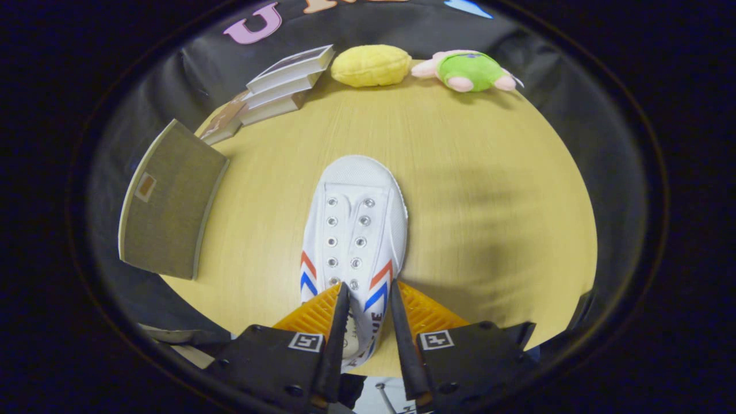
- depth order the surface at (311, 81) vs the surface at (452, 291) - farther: the surface at (311, 81)
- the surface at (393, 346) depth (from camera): 5.7 inches
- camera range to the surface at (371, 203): 6.5 inches
